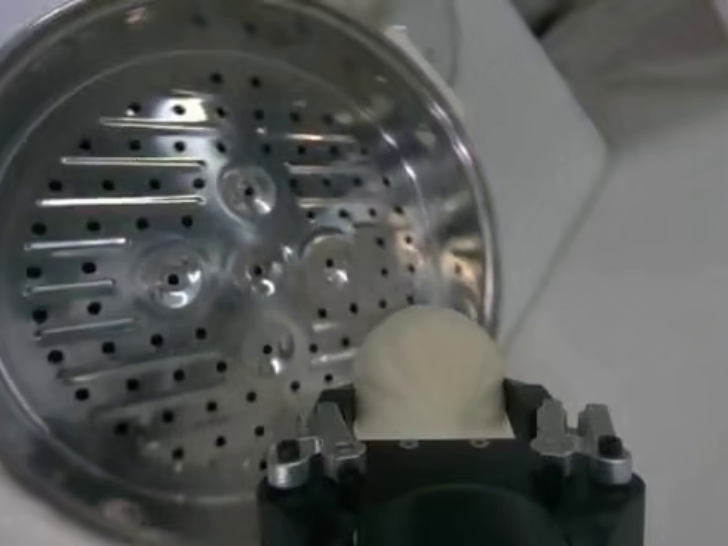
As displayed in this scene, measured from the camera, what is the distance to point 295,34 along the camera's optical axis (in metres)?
0.30

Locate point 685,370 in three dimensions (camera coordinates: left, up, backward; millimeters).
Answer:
(-292, -88, -414)

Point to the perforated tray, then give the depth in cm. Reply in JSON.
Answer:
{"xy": [186, 281], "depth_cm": 30.7}

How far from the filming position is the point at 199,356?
0.31 meters

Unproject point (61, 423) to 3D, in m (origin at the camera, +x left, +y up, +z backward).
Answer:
(0.162, -0.081, -0.276)

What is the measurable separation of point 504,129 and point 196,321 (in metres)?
0.48

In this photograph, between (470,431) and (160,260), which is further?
(160,260)

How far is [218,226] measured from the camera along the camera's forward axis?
0.32 meters

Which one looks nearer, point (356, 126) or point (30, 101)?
point (30, 101)

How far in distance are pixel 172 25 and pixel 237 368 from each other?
0.663 feet

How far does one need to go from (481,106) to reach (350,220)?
0.34 meters

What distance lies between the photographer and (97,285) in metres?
0.28

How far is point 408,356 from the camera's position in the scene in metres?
0.23

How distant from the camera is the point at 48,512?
0.737ft

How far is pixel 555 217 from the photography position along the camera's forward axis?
655mm

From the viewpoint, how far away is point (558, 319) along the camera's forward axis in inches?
22.70

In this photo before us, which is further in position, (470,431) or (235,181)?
(235,181)

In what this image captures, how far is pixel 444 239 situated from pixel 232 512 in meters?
0.23
